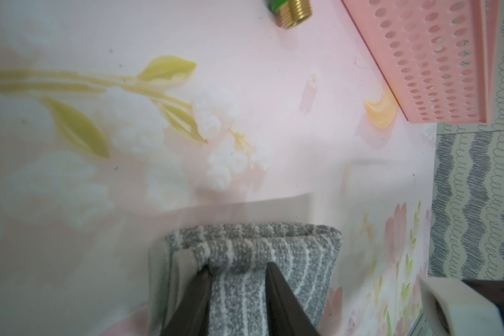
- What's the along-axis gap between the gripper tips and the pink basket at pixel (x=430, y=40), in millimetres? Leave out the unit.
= 158
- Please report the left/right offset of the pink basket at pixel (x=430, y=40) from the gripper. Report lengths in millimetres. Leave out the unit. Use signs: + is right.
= 189
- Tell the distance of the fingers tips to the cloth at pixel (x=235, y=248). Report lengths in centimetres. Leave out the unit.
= 1.1
